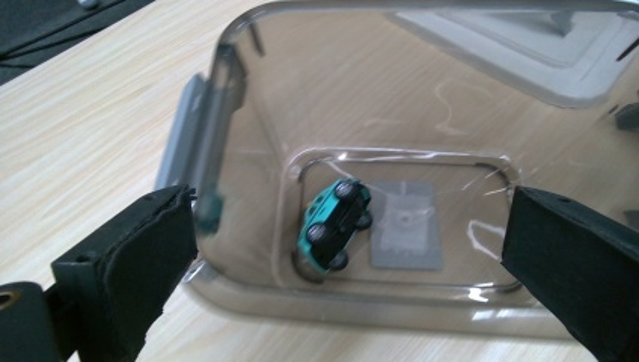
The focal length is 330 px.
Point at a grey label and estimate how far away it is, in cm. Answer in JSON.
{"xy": [406, 225], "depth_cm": 25.7}
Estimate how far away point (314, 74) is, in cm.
22.5
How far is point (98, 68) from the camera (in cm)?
34.5
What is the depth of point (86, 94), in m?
0.330
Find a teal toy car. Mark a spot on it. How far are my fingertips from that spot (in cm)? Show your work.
Where the fingertips would meet: at (349, 199), depth ≈ 11.2 cm
Teal toy car: at (336, 222), depth ≈ 23.0 cm
Forward = object depth − fingertip depth = 23.0 − 11.2 = 11.8 cm
Right of the fingertips ≈ 0.3 cm
Down from the fingertips ≈ 2.3 cm
Distance = √(forward² + right² + down²) = √(11.8² + 0.3² + 2.3²) = 12.0 cm
